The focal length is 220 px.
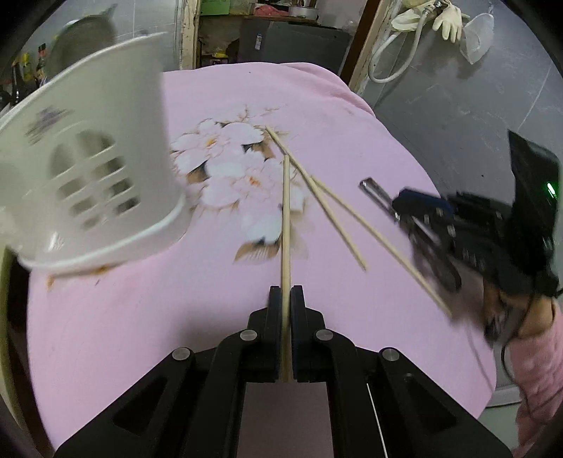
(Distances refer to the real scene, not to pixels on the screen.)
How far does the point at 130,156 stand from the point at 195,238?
0.255 ft

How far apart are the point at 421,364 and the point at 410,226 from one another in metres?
0.133

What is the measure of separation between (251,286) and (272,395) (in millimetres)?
71

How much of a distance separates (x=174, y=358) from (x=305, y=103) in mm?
347

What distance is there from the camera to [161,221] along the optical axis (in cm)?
12.3

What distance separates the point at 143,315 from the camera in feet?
0.361

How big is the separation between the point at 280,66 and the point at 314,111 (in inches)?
6.94

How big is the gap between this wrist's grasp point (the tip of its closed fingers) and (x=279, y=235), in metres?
0.044

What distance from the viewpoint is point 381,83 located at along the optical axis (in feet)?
2.332

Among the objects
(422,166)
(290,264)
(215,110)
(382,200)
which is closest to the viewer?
(290,264)

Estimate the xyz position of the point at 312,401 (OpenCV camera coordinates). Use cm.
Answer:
(1.8, 10.0, 10.3)

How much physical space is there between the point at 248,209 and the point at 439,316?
0.192 m

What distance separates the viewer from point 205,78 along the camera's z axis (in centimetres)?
28.7

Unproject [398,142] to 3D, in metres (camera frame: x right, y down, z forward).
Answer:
(0.181, -0.149, 0.280)

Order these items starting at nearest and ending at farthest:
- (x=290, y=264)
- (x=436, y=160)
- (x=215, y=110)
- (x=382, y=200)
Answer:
(x=290, y=264)
(x=382, y=200)
(x=215, y=110)
(x=436, y=160)

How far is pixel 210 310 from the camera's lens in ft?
0.400

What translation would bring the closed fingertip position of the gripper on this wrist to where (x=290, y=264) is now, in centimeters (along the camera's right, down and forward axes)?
(0.6, -1.6, 1.8)

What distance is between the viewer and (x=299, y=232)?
0.165 meters

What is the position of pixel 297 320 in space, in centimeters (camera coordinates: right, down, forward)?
(0.7, 3.7, 9.1)

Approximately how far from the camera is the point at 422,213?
15.7 cm

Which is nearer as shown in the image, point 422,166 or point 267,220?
point 267,220

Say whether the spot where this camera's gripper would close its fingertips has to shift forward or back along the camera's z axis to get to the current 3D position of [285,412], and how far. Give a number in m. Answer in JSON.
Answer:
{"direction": "back", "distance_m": 0.033}

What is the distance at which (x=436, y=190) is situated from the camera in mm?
236

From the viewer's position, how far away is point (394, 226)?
0.189m

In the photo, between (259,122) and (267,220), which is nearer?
(267,220)

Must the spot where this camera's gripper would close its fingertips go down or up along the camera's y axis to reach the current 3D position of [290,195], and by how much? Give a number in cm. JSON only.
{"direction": "up", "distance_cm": 7.0}

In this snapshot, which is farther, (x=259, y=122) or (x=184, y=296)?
(x=259, y=122)
